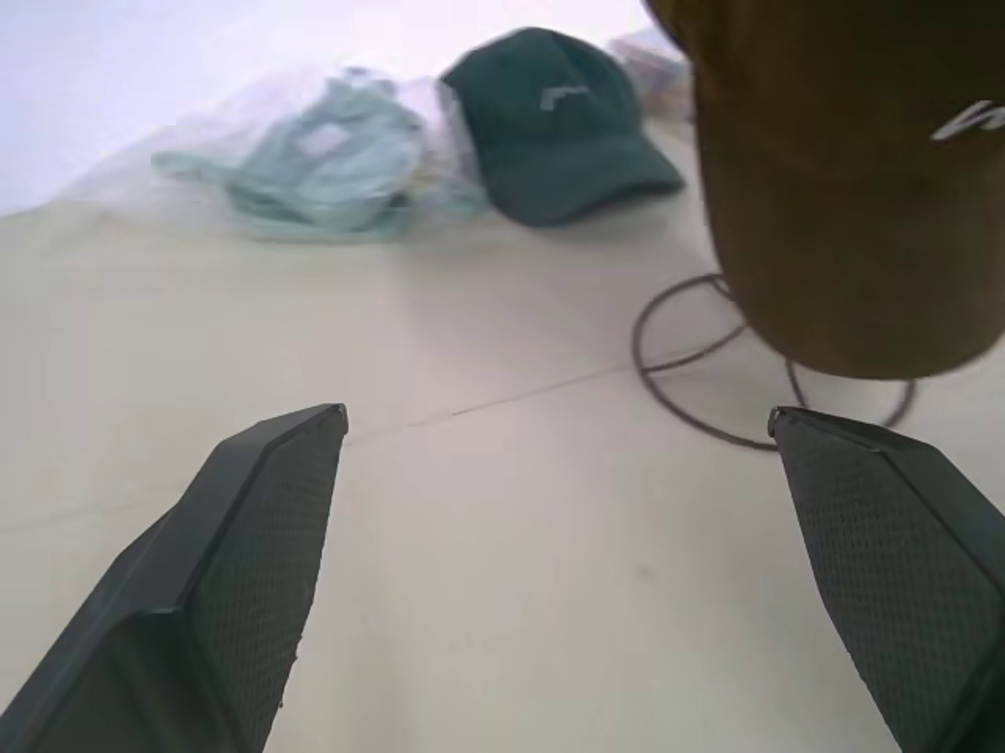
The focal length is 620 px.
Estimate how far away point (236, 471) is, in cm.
7.0
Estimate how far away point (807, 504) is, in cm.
9.1
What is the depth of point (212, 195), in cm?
51.1
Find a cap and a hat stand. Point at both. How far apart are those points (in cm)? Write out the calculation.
Cap: at (553, 113), depth ≈ 49.8 cm
Hat stand: at (647, 372), depth ≈ 36.2 cm
Offset across the image ≈ 21.6 cm
Depth offset = 49.8 - 36.2 = 13.6 cm
Distance = √(offset across the image² + depth offset²) = √(21.6² + 13.6²) = 25.5 cm
